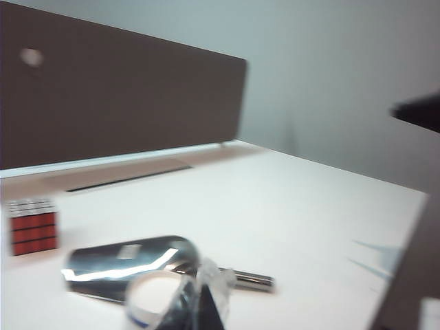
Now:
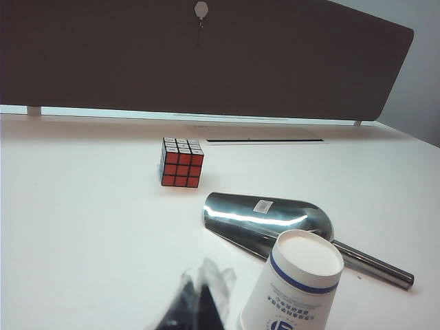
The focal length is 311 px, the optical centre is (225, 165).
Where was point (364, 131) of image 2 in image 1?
[229, 151]
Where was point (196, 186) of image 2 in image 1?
[54, 247]
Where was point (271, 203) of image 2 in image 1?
[137, 246]
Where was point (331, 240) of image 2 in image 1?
[197, 266]
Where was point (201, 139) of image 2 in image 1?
[60, 191]
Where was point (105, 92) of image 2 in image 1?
out of view
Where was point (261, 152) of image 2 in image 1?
[129, 192]
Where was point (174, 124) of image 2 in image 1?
[24, 181]
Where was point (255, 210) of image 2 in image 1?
[119, 258]
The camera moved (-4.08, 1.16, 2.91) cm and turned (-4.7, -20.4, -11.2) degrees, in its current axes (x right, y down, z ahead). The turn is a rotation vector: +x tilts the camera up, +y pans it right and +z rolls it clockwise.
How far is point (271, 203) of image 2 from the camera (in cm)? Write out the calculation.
Match in image 1: (137, 246)
Lens distortion: small
Corrected for the turn = (137, 246) rotated by (4.7, 20.4, 11.2) degrees = (239, 209)
Disparity in x = 239 - 271 = -32 px
Pixels from centre = 239 - 225 = 14 px
Depth = (focal length × move right - pixels from centre × move ahead) / disparity = (311 × (-4.08) - 14 × 2.91) / (-32) = (-1268.88 - 40.74) / (-32) = -1309.62 / (-32) = 40.9 cm
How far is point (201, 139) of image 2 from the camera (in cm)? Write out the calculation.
Match in image 1: (60, 191)
Lens distortion: small
Corrected for the turn = (60, 191) rotated by (4.7, 20.4, 11.2) degrees = (184, 145)
Disparity in x = 184 - 201 = -17 px
Pixels from centre = 184 - 225 = -41 px
Depth = (focal length × move right - pixels from centre × move ahead) / disparity = (311 × (-4.08) - (-41) × 2.91) / (-17) = (-1268.88 - (-119.31)) / (-17) = -1149.57 / (-17) = 67.6 cm
